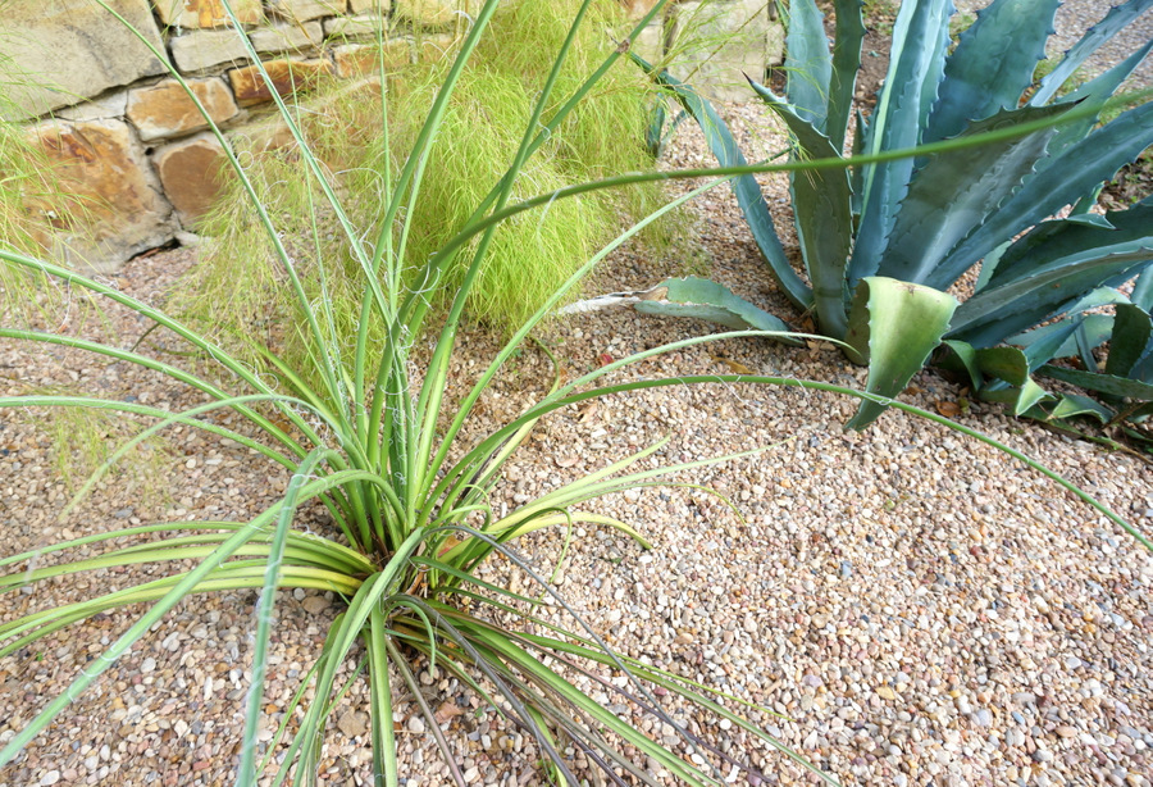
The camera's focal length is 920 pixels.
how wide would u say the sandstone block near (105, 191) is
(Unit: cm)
around 32.0 centimetres
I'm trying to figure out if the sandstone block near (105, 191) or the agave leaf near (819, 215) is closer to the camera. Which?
the agave leaf
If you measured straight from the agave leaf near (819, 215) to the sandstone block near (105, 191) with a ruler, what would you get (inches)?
around 61.1 inches
